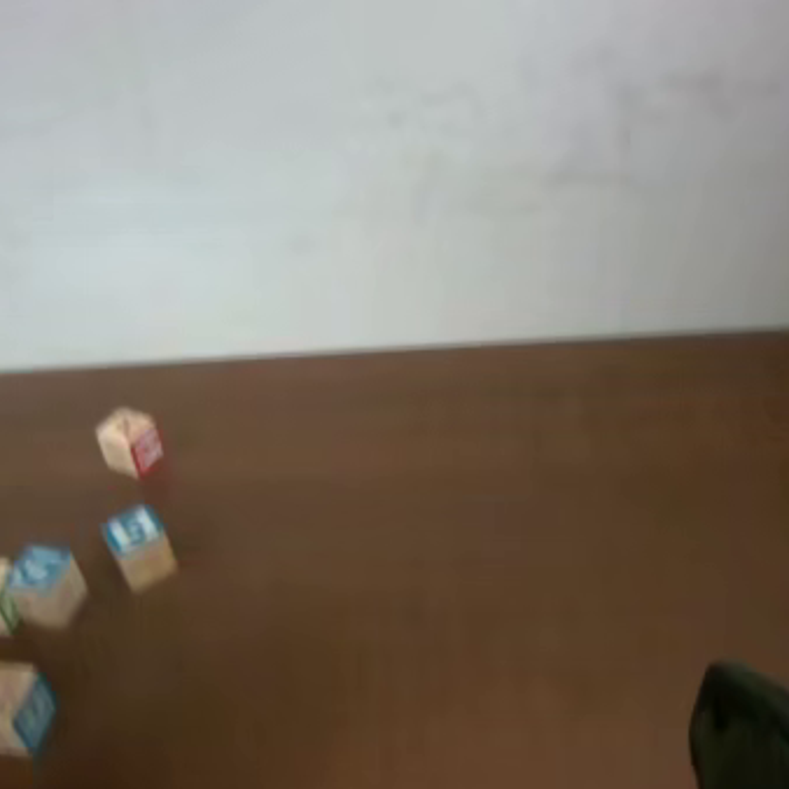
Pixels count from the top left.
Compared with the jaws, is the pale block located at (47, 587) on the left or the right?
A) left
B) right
A) left

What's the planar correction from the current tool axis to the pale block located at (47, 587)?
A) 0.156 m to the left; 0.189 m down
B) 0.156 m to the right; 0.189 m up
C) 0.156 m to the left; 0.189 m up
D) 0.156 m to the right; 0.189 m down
A) 0.156 m to the left; 0.189 m down

